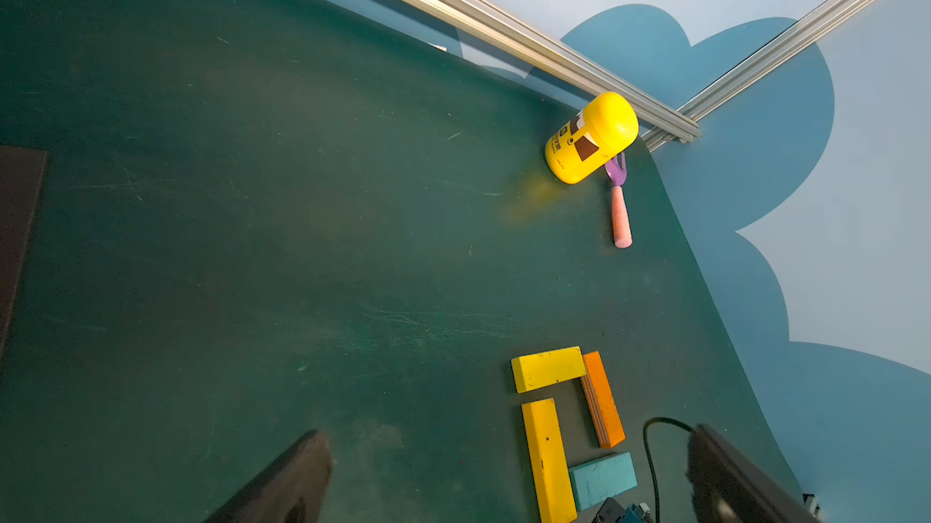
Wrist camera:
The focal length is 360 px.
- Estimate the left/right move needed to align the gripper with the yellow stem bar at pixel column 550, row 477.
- Right 3.4 centimeters.
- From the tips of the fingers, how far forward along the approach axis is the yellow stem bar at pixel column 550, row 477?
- 11.4 centimeters.
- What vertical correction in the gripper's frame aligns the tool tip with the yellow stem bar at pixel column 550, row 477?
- Down 22.1 centimeters.
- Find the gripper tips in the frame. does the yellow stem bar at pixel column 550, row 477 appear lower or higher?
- Lower.
